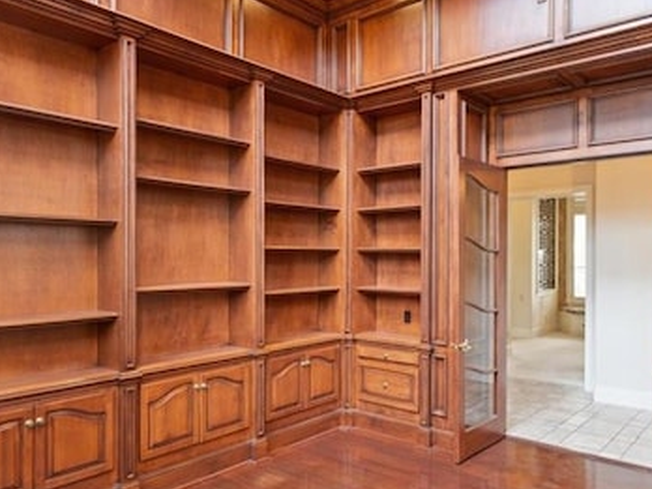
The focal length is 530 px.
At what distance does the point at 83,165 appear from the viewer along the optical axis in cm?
357

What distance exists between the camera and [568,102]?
3.80 metres

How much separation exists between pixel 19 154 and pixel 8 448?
1.63m

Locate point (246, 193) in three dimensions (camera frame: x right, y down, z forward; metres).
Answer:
(-0.58, -0.38, 4.16)

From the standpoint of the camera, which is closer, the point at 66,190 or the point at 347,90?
the point at 66,190

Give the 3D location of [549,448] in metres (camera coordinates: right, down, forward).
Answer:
(1.81, 1.65, 3.97)

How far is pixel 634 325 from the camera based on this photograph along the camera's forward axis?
16.6 feet

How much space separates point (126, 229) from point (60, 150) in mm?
618

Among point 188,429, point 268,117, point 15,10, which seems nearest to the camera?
point 15,10

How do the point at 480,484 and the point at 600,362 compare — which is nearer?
the point at 480,484

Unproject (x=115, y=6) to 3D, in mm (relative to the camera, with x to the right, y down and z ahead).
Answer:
(-1285, -1484, 3551)

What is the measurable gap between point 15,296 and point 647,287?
5313 mm

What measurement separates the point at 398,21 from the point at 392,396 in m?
3.19

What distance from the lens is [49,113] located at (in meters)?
3.24

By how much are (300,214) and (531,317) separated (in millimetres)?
6709

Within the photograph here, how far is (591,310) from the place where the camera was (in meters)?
5.43

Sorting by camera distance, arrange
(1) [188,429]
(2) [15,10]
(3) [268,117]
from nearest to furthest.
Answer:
1. (2) [15,10]
2. (1) [188,429]
3. (3) [268,117]

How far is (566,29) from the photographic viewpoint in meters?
3.40

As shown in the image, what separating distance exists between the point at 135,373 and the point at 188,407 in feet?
1.57

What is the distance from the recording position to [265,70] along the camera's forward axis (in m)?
4.11

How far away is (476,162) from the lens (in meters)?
3.94

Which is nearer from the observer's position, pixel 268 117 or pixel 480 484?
pixel 480 484

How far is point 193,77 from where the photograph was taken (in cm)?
409
